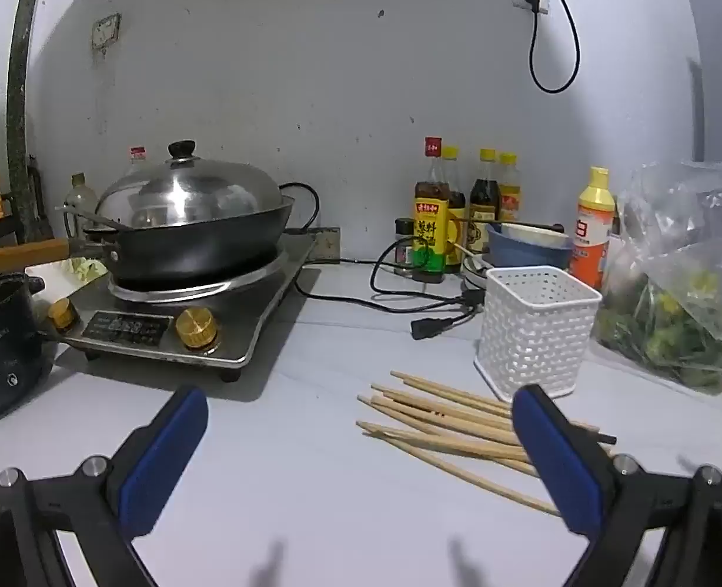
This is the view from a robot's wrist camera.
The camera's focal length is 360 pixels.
> What's the distance from my viewpoint to the point at 231,400?
[a] 0.186 m
[b] 0.351 m
b
> Can you see whether the point at 317,93 or the point at 159,470 is farther from the camera?
[a] the point at 159,470
[b] the point at 317,93
b
> How long would a straight line from the point at 248,397 to the point at 159,470 be?
[a] 0.110 m
[b] 0.182 m
[c] 0.301 m
c
> Please report the distance between the lens and the point at 248,397.
[a] 0.359 m
[b] 0.739 m
a
> Camera distance of the point at 424,14?
[a] 0.288 m
[b] 2.193 m
[c] 0.567 m
[d] 1.115 m
c
